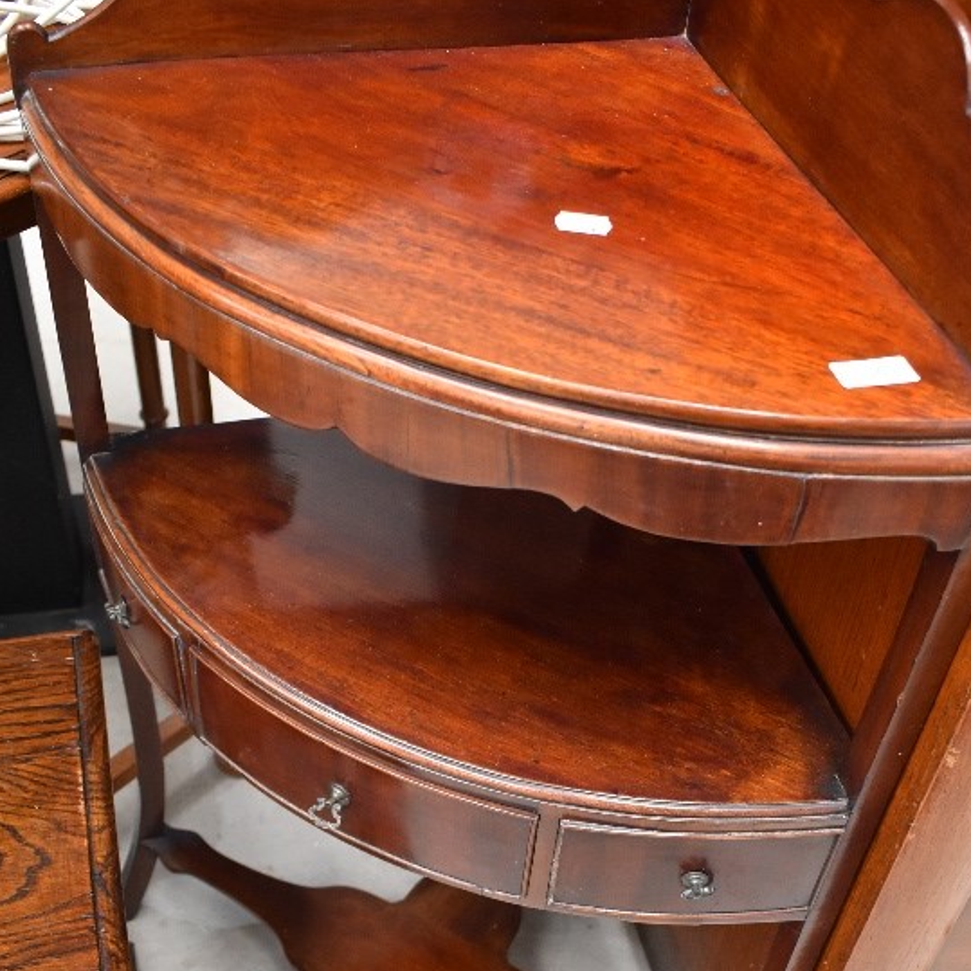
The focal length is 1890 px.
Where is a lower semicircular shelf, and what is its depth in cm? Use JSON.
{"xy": [478, 674], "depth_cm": 123.7}
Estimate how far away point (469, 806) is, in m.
1.186
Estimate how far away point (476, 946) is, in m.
1.648
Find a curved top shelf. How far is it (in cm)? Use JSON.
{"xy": [534, 110], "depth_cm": 121.4}
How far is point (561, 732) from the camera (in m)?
1.201
